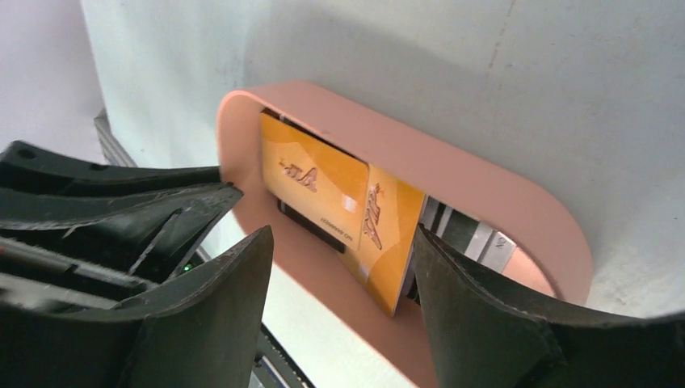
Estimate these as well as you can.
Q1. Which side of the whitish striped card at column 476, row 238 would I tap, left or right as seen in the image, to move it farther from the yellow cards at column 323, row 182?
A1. left

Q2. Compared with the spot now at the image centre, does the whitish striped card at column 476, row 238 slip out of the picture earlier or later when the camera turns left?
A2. earlier

